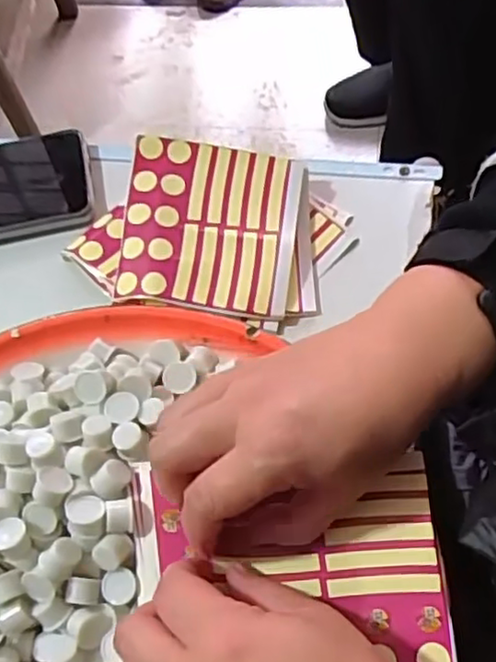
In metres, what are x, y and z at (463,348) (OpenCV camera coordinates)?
(0.091, 0.009, 0.271)

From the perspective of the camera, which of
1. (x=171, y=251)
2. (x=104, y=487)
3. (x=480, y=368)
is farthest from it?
(x=171, y=251)

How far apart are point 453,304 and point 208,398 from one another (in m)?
0.111

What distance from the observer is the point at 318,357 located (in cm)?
27.4

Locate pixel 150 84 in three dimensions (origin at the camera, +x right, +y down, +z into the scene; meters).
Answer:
(-0.161, -0.409, 1.214)

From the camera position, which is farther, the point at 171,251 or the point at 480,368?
the point at 171,251

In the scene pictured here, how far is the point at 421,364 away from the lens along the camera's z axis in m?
0.268

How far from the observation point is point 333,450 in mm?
254

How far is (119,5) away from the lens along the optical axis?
1.317 m

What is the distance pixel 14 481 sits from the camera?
0.315 meters

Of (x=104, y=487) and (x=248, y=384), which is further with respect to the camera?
(x=104, y=487)

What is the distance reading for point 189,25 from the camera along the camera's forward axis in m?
1.268

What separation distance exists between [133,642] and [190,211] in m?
0.251

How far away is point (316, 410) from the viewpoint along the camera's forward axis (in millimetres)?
256

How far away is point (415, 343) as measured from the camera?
270 millimetres

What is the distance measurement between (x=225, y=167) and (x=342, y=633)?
288mm

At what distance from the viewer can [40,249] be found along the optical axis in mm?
457

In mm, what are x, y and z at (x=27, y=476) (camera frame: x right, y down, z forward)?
(-106, 73, 317)

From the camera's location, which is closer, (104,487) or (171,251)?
(104,487)

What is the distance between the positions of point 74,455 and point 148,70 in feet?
3.443

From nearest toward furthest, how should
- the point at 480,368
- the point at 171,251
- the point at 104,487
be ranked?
the point at 480,368 → the point at 104,487 → the point at 171,251

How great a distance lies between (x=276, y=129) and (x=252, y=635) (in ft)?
3.265

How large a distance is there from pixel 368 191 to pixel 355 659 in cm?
30.6
